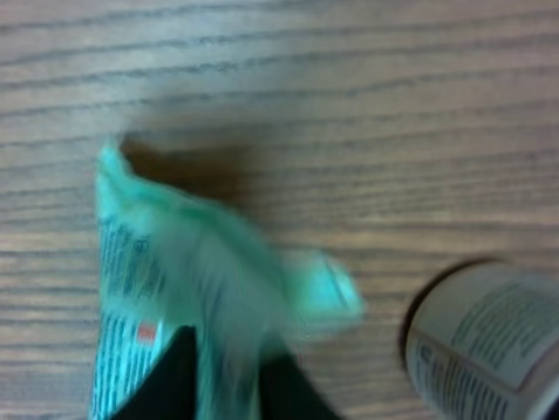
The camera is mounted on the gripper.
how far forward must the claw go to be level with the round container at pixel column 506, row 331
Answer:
1.8 cm
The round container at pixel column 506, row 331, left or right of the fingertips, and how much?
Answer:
8.4 cm to the right
